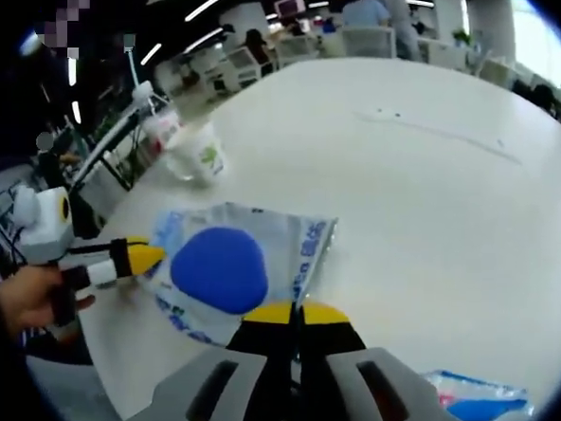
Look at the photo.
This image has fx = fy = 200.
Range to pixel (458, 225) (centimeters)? 13.2
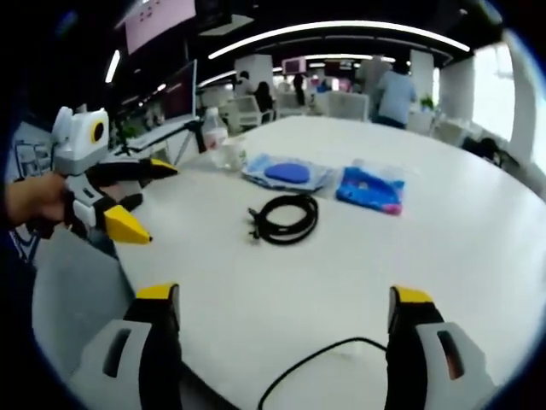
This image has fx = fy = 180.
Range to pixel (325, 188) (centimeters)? 36.8
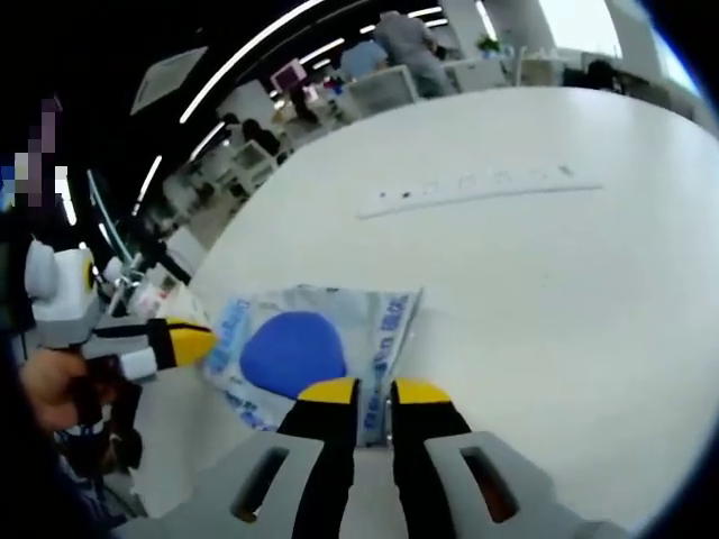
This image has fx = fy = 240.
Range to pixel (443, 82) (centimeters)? 163.6
